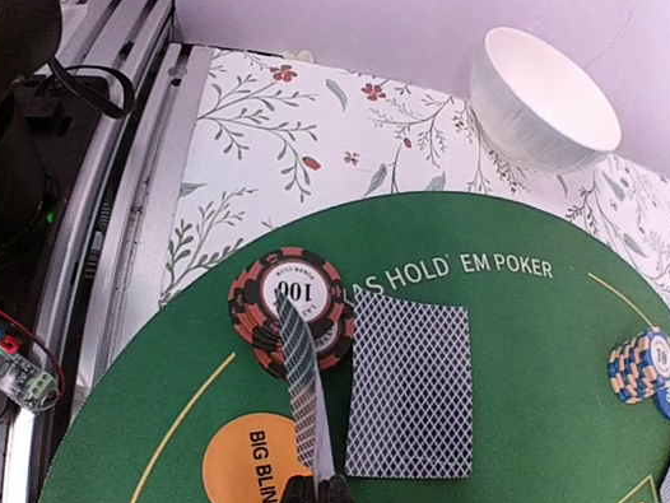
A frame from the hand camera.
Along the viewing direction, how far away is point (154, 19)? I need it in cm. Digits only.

27.4

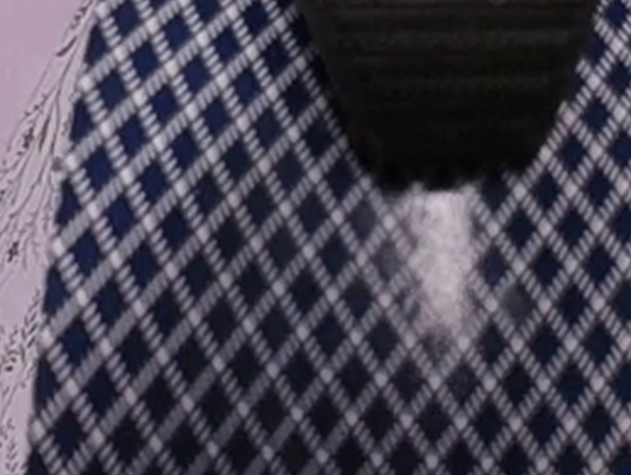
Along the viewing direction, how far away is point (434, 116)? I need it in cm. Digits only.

6.7

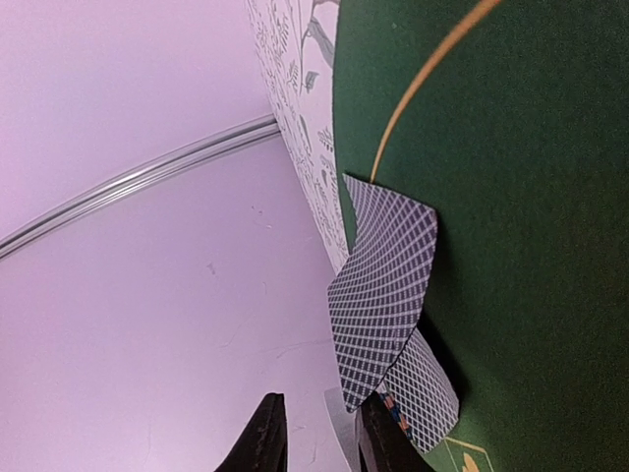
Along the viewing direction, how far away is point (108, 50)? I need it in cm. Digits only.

28.9

